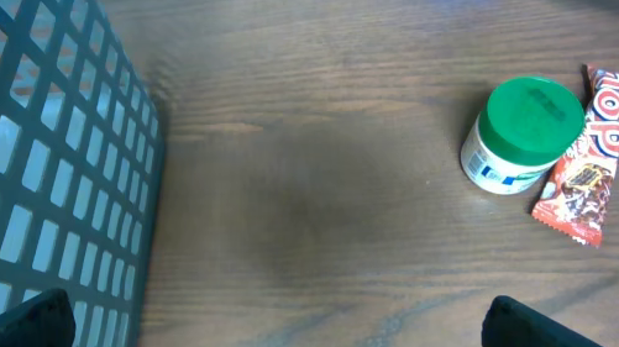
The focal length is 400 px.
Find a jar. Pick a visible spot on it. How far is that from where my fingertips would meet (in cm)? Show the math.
Where the fingertips would meet: pixel (282, 318), depth ≈ 9.5 cm
Jar: pixel (528, 125), depth ≈ 28.8 cm
Ahead = object depth - fingertip depth = 28.8 - 9.5 = 19.3 cm
Right of the fingertips ≈ 17.5 cm
Down from the fingertips ≈ -7.0 cm
Straight-line distance = √(ahead² + right² + down²) = √(19.3² + 17.5² + (-7.0)²) = 27.0 cm
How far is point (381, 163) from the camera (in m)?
0.38
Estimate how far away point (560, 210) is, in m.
0.34
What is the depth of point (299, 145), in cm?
40.2
